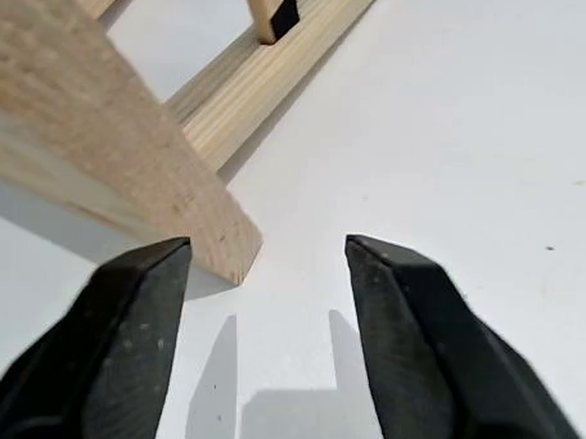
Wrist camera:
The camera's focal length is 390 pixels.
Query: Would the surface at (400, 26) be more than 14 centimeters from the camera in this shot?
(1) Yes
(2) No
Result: (1)
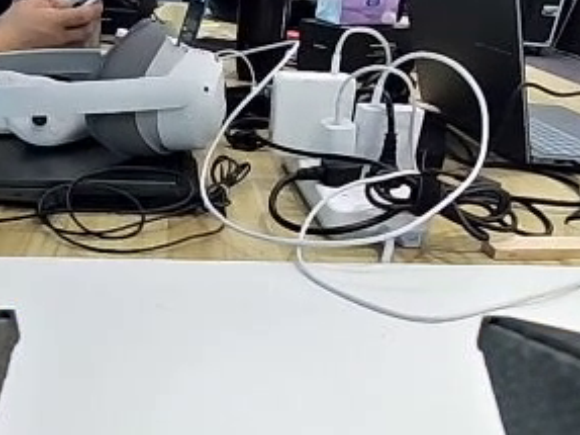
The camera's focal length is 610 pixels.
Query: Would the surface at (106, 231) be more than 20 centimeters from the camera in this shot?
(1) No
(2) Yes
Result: (2)
